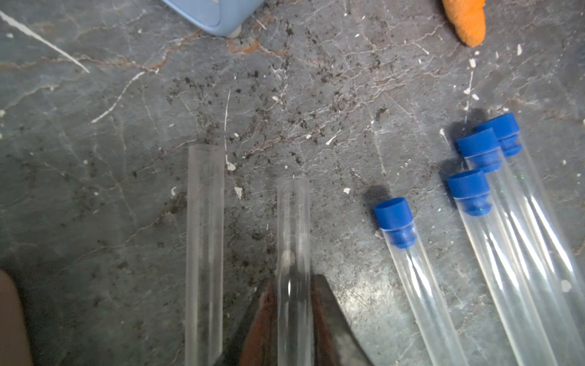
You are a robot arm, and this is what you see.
Query: Is the separation between the blue stopper near (504, 126) and the tool tip below 18 centimetres? Write 1 for yes and 0 for no.
Result: 1
Query: How far forward, along the gripper's axis, is the test tube near (393, 211) from the tips of the jaws (centimeters)?
Result: about 1.6 centimetres
Query: Which direction, left or right, aligns the end effector with the test tube near (393, 211)?
Result: right
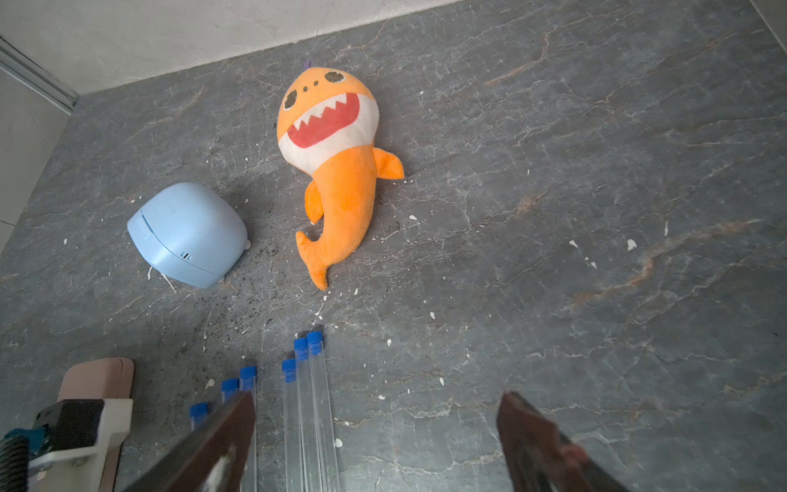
Query: Is the separation between the blue stopper near (315, 337) and the tool tip below 40 centimetres? Write 1 for yes and 0 for no.
Result: 1
Query: How far forward, along the gripper's axis, is the orange shark plush near (329, 113) from the tips of the jaws (centimeters)?
Result: about 24.6 centimetres
Query: Which direction, left or right, aligns the end effector with the test tube near (329, 467)?
Result: left
